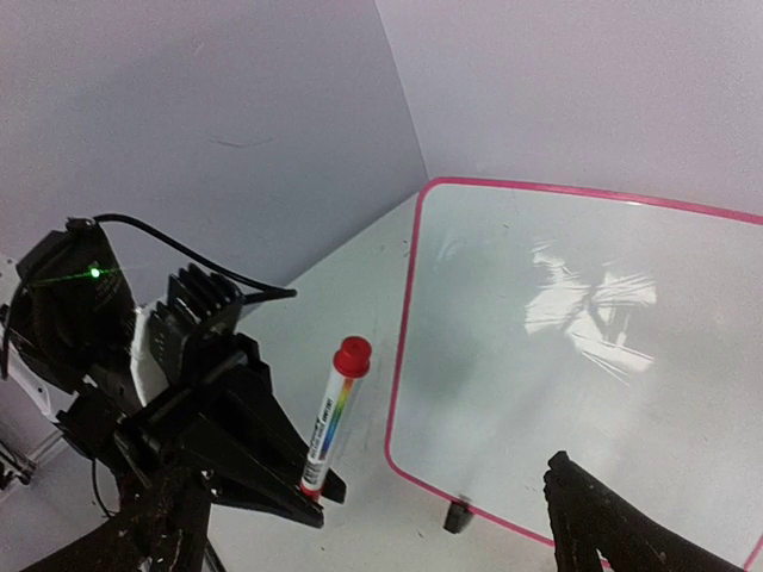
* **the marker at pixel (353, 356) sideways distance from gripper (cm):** 0.8 left
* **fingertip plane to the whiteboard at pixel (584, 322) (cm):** 15.3
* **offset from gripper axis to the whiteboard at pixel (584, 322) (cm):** 14.1 right, then 4.6 down
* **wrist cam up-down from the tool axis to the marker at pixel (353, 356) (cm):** 2.0 up
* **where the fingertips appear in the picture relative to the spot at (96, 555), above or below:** above
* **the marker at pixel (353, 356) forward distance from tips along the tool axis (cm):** 3.0
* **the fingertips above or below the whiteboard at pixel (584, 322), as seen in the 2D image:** below
